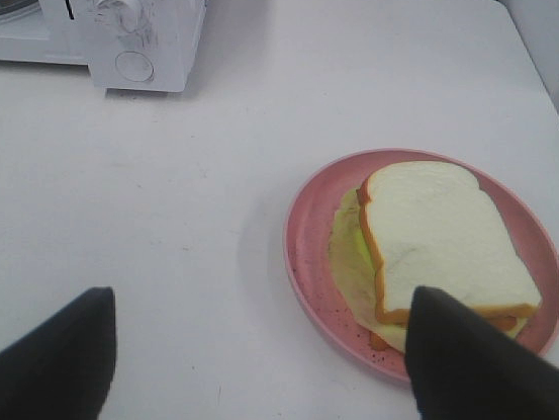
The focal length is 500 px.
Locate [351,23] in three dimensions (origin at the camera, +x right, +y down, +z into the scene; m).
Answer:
(0.090, -0.233, 0.629)

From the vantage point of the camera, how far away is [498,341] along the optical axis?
0.094 metres

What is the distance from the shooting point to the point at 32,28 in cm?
47.5

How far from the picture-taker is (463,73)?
0.580m

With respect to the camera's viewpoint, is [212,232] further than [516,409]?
Yes

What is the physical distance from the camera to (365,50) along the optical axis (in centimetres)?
59.9

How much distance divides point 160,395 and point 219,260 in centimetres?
11.1

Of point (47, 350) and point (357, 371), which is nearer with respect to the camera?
point (47, 350)

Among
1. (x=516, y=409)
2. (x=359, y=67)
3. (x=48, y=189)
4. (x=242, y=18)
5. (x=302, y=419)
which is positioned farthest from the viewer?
(x=242, y=18)

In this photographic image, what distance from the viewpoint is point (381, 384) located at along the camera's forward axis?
359mm

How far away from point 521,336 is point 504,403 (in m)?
0.317

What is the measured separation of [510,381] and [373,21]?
2.030 ft

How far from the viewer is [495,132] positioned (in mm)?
523

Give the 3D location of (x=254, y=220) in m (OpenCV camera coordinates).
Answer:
(-0.022, 0.009, 0.438)

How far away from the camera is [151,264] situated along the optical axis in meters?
0.406

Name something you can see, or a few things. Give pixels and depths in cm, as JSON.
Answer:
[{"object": "round pink plate", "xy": [309, 237], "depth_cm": 41.9}, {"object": "sandwich", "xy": [441, 248], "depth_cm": 36.3}]

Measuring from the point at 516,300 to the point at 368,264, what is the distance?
98 millimetres

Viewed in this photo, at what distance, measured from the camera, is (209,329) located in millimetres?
376
